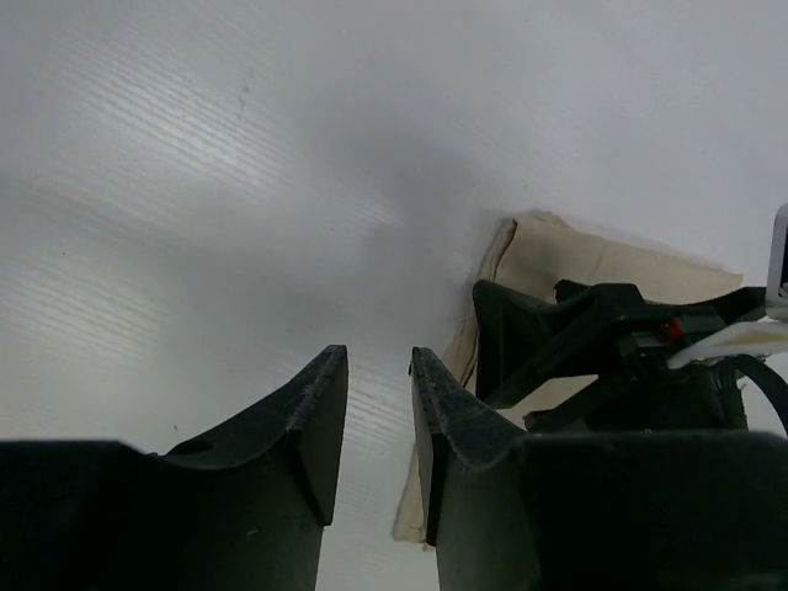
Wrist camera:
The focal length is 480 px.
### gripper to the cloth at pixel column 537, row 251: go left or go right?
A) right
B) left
A)

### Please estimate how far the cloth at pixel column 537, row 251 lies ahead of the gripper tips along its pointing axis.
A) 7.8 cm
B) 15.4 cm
B)

